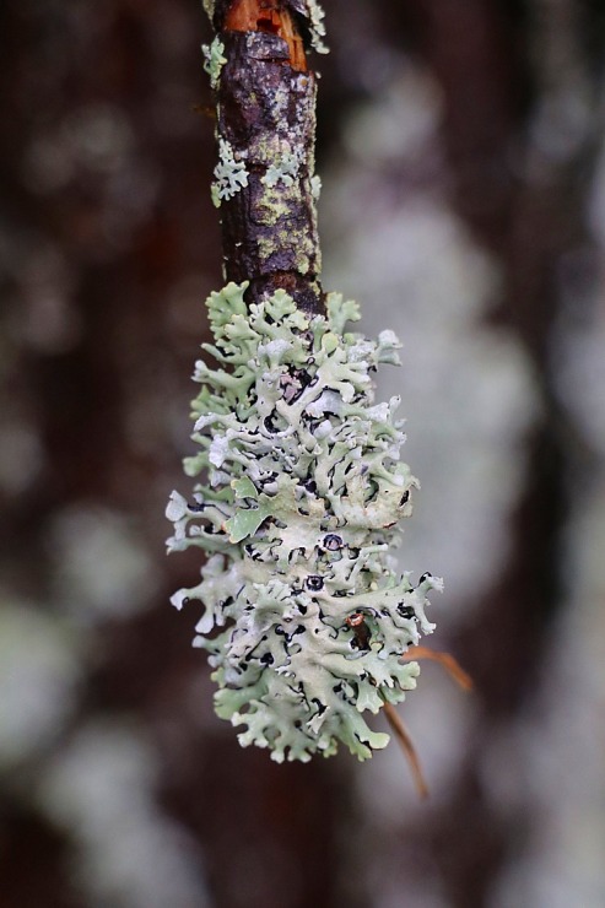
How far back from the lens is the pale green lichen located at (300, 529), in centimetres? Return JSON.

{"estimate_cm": 12.8}

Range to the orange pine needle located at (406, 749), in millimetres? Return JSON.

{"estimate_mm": 149}

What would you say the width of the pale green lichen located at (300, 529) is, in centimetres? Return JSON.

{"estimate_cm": 2.4}

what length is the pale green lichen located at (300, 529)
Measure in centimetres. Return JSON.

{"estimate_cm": 4.7}

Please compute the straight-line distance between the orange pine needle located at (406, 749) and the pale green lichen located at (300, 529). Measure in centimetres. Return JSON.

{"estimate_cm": 3.7}

